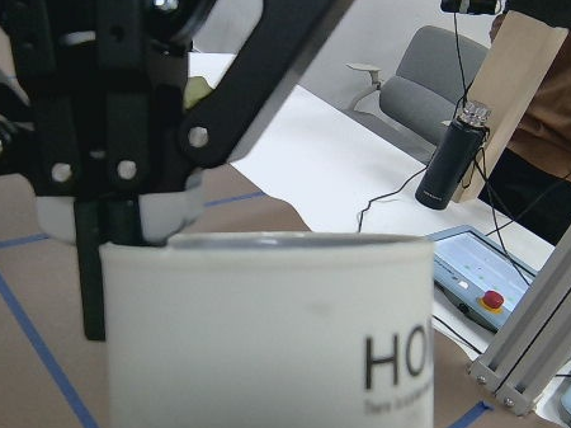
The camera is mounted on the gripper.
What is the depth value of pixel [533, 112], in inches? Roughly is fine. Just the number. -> 60
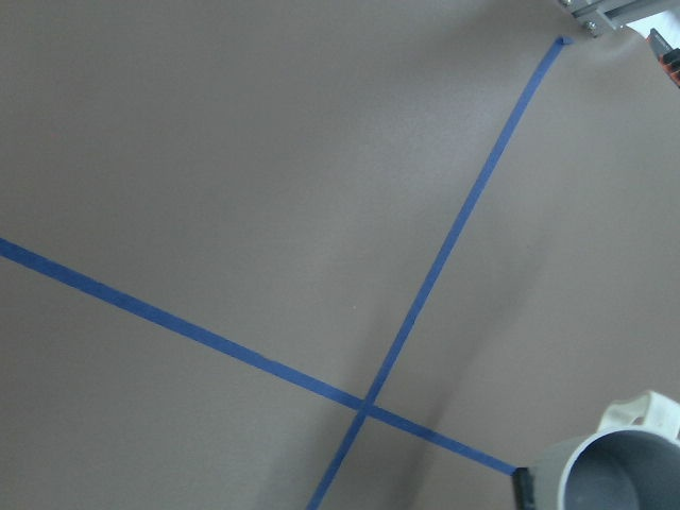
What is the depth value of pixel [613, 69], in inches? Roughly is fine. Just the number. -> 17
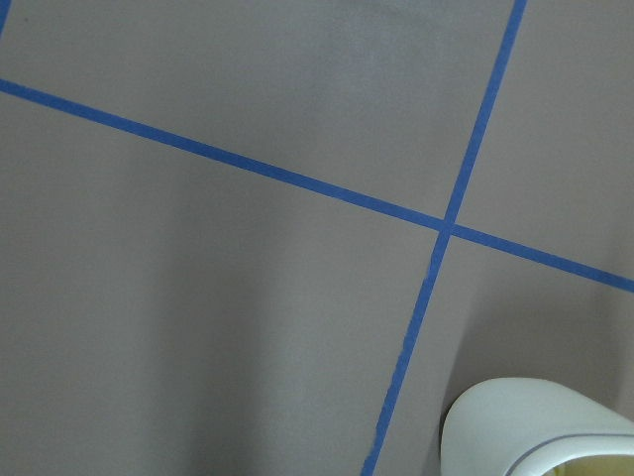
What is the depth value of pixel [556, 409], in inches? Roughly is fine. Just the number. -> 12
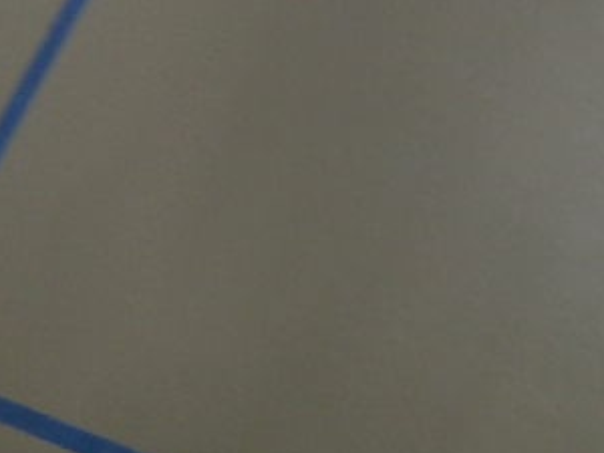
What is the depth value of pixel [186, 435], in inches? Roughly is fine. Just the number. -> 15
